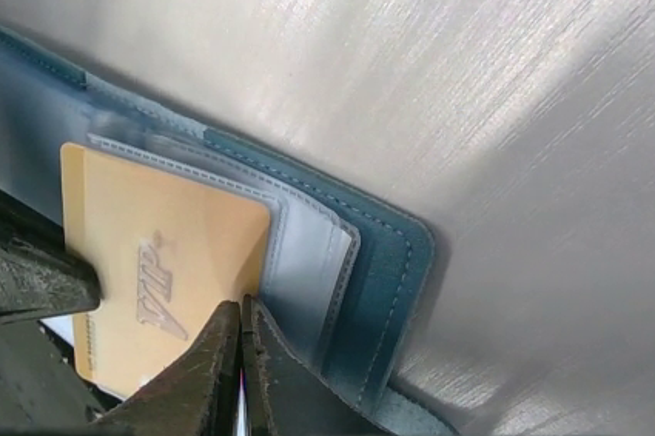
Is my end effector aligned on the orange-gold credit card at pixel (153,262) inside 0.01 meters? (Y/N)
N
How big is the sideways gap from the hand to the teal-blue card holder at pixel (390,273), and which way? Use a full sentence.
With respect to the gripper tips, the lateral displacement of the teal-blue card holder at pixel (390,273) is 0.030 meters right.
